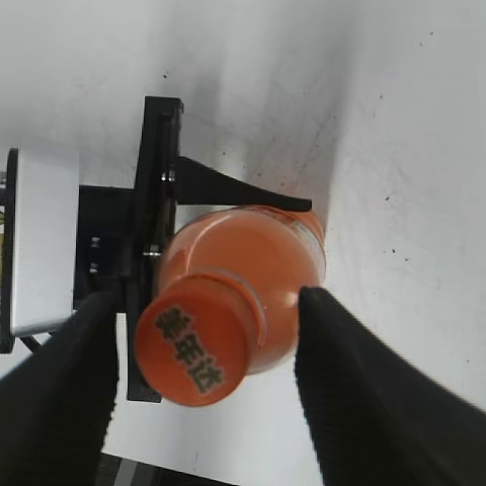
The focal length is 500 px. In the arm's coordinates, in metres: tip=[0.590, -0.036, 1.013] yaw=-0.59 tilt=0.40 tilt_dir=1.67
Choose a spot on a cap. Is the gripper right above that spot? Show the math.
Cap: at (198, 349)
Going straight down, the gripper lands at: (208, 328)
Error right in the image ≈ -0.001 m
Error up in the image ≈ -0.003 m
Image right, in the arm's axes = (cos(yaw), sin(yaw)) = (cos(-0.59), sin(-0.59)) = (0.831, -0.556)
Image up, in the arm's axes = (-sin(yaw), cos(yaw)) = (0.556, 0.831)
Move = error right × image right + error up × image up = -0.001 × (0.831, -0.556) + (-0.003) × (0.556, 0.831) = (-0.002, -0.002) m
Target = tip + move = (0.590, -0.036) + (-0.002, -0.002) = (0.588, -0.038) m
Distance to move = √((-0.002)² + (-0.002)²) = 0.003 m
Lined up (within 0.02 m)? 0.003 < 0.02, so yes
